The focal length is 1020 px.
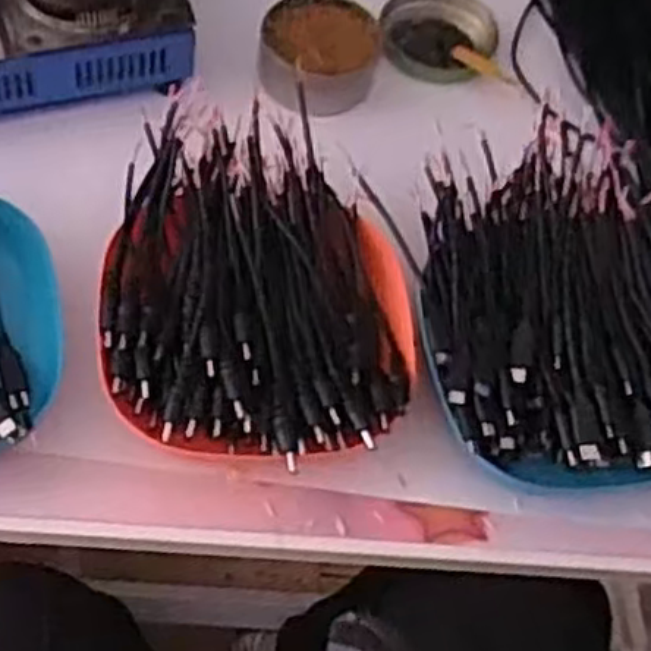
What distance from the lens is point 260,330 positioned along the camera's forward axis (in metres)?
0.45

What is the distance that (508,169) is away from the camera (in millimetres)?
515

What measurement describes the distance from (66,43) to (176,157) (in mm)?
101

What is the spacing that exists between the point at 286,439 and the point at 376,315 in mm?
81

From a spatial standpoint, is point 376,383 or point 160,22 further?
point 160,22

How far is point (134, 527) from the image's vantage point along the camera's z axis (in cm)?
43.1

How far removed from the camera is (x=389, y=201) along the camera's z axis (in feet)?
1.65

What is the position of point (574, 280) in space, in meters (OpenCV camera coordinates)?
(0.112, -0.019, 0.486)

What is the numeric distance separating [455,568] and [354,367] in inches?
3.82

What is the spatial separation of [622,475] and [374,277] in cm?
14.1

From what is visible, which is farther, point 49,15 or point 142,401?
point 49,15

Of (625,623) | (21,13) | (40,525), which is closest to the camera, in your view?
(40,525)

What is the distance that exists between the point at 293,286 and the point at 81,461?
124mm

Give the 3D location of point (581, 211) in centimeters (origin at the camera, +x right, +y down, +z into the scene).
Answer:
(11.8, -5.1, 50.1)

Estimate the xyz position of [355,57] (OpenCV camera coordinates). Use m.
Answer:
(0.015, -0.141, 0.570)

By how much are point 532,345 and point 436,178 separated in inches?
3.85

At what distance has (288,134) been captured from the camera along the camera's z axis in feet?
1.65

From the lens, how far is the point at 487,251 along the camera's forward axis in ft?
1.60

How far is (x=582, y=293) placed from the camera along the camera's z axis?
19.06 inches

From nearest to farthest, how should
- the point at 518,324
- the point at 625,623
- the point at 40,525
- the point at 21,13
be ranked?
the point at 40,525 → the point at 518,324 → the point at 21,13 → the point at 625,623

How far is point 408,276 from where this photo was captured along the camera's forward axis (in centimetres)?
48.0

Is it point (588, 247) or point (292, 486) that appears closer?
point (292, 486)

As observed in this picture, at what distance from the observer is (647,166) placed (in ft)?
1.80
